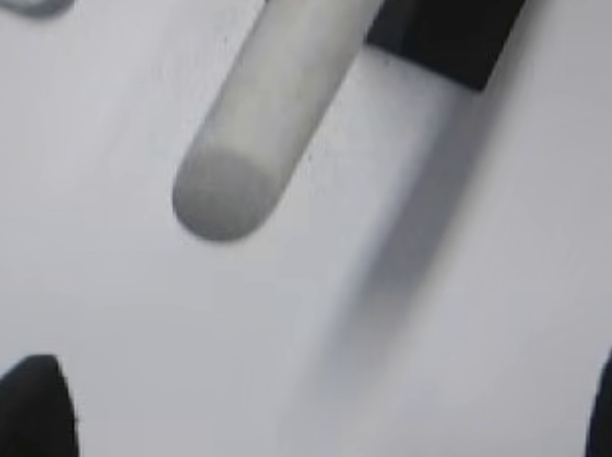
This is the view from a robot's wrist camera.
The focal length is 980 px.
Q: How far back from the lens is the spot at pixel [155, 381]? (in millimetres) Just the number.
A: 314
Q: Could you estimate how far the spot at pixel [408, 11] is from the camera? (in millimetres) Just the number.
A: 311
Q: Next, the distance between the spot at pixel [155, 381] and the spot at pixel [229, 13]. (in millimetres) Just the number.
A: 121
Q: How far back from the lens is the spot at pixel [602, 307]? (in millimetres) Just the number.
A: 308
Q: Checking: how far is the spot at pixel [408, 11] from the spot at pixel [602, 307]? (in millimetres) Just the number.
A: 112
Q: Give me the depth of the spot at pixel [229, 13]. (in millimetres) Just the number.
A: 319
